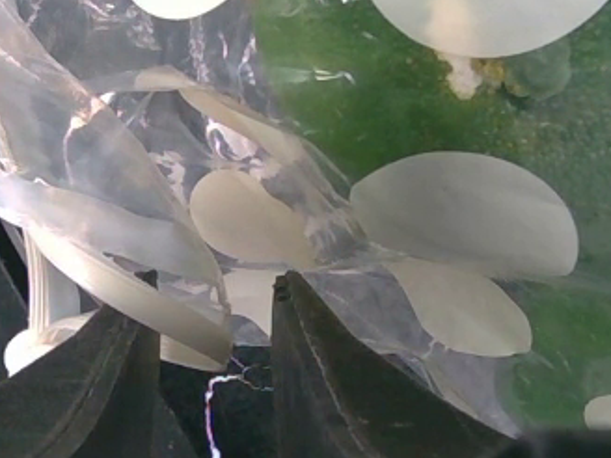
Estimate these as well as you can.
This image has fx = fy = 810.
Q1. From the camera, how far is the point at 246,246? Tell me briefly.
A1. Estimated at 0.129 m.

Q2. depth of the point at 433,146
Answer in a sentence.
A2. I'd estimate 0.099 m.

Q3. How do the point at 470,157 and the point at 129,187 compare, which is closer to the camera? Answer in a sentence.
A3. I'd say the point at 470,157.

Q4. Tell me the distance between the point at 81,58 and the point at 192,2. Tell me briefly.
A4. roughly 0.023 m

Q5. From the camera's point of view, is the point at 377,159 more than 0.055 m away?
A5. yes

Q6. Tell me the distance between the camera and the point at 81,58. Answer in a sentence.
A6. I'd estimate 0.114 m.

Q7. How much distance separates the camera from the point at 192,2? Tell me briefly.
A7. About 0.101 m from the camera.

